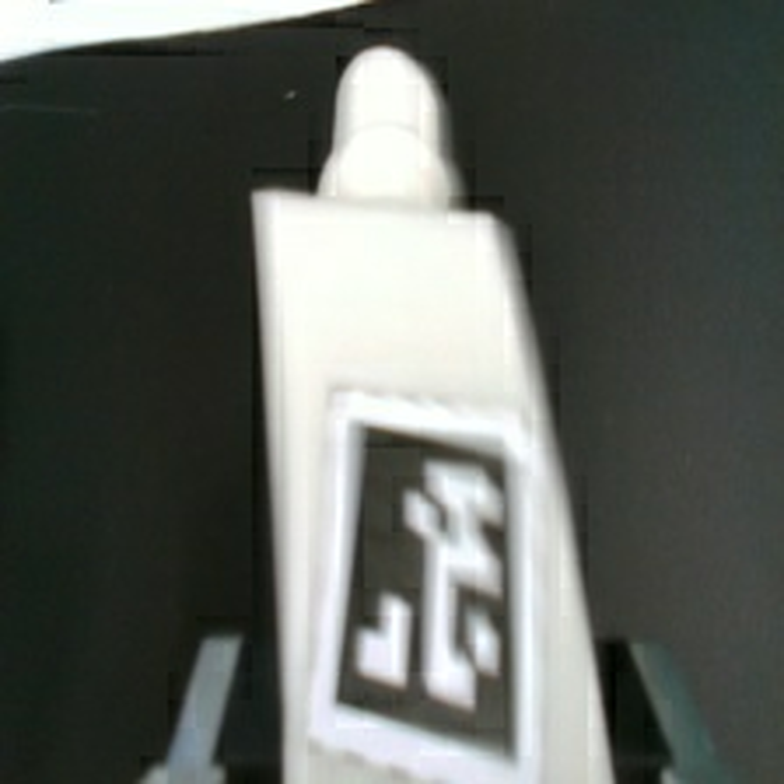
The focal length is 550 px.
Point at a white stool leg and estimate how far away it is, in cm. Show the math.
Location: (404, 386)
Endpoints: (267, 428), (546, 413)
Span in the image = sqrt((546 - 267)**2 + (428 - 413)**2) = 279 px
Physical span ~ 3.6 cm
Depth = focal length * physical span / span in the image = 550 * 3.6 / 279 = 7.1 cm
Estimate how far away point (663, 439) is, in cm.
10.7
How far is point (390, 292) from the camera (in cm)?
7.6
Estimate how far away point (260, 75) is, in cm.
13.8
